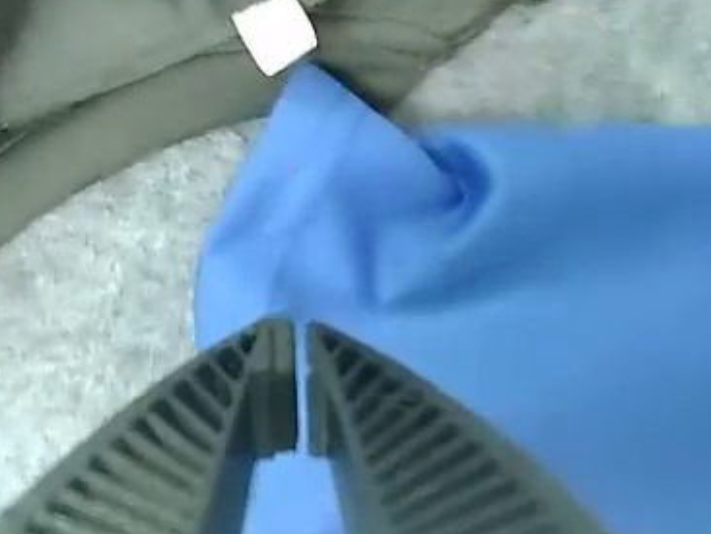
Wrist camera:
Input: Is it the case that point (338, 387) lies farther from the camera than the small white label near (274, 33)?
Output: no
